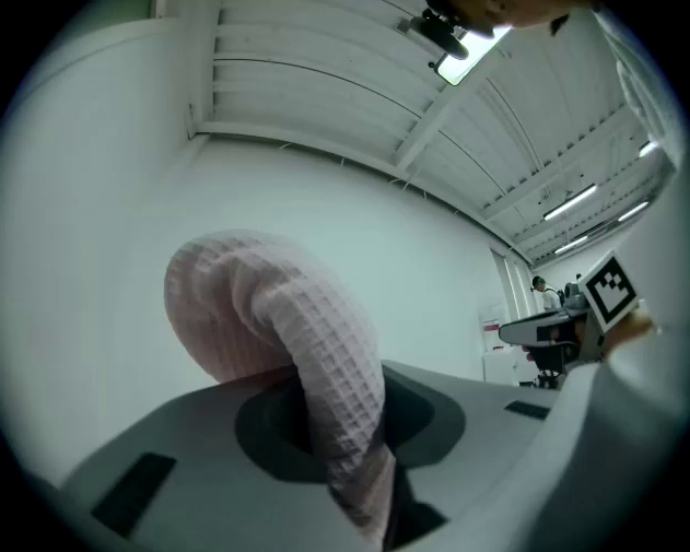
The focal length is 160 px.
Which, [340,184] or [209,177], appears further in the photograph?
[340,184]

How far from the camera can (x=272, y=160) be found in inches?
46.30

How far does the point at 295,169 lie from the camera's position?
1223 millimetres

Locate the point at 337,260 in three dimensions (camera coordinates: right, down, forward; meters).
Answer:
(-0.049, -0.099, 1.054)

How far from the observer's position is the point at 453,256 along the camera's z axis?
1.638 m

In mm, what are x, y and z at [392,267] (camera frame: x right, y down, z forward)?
(354, -66, 1215)

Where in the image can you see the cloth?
(279, 315)

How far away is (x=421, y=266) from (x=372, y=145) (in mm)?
1286

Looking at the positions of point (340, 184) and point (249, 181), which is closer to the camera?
point (249, 181)

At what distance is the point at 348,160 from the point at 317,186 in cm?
62.1

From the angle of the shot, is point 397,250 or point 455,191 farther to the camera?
point 455,191

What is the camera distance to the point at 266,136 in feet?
3.628

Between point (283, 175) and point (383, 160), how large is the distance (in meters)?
0.967

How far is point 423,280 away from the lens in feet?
4.274

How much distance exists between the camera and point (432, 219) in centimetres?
174.7

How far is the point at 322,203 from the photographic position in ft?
3.883

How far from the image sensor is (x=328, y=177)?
1330mm

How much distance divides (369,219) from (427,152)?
1.105 metres
